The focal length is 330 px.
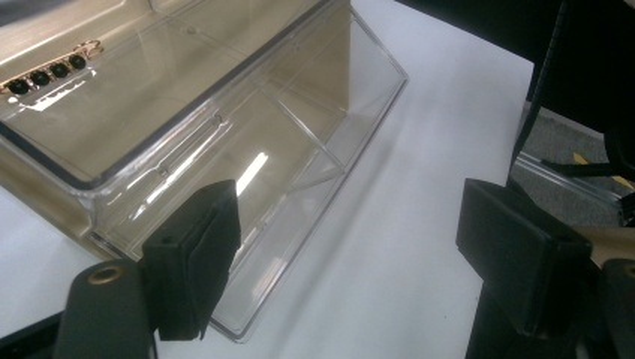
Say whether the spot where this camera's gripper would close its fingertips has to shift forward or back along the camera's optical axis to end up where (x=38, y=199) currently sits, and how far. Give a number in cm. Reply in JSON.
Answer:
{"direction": "forward", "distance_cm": 2.1}

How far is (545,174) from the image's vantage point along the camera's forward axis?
1314 millimetres

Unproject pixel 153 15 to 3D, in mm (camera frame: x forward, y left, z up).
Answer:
(206, 105, 105)

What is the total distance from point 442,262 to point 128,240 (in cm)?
25.6

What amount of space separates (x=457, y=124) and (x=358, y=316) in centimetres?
26.5

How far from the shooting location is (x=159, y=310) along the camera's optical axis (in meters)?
0.068

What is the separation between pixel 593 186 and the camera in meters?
1.329

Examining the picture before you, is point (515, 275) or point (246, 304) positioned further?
point (246, 304)

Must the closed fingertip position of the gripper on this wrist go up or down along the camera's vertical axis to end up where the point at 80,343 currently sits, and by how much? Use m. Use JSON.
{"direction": "down", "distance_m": 0.017}

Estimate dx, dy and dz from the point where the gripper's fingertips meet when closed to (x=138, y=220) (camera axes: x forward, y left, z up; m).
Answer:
(0.043, 0.096, -0.012)

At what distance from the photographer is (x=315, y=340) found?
248mm

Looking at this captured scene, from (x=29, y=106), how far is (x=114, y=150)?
0.047m

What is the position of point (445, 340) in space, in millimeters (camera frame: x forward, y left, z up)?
(262, -104, -131)

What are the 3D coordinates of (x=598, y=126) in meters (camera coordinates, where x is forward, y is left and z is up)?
(1.307, -1.138, 0.217)

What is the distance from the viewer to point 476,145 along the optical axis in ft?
1.268

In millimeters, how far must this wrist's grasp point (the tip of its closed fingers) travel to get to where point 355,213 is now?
202

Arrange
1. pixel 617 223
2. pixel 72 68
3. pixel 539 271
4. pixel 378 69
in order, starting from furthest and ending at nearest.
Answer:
pixel 617 223, pixel 378 69, pixel 72 68, pixel 539 271

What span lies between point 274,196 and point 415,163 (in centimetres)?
15.9

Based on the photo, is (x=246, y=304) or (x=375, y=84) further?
(x=375, y=84)

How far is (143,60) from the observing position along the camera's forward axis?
0.186 m

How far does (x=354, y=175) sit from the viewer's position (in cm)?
33.5

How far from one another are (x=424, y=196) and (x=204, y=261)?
0.294 metres

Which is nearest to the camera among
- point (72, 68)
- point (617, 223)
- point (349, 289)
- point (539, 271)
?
point (539, 271)

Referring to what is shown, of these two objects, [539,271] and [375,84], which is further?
[375,84]

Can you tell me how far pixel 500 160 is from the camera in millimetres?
379

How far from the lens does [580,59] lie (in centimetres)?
114.6

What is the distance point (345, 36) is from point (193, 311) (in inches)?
11.34
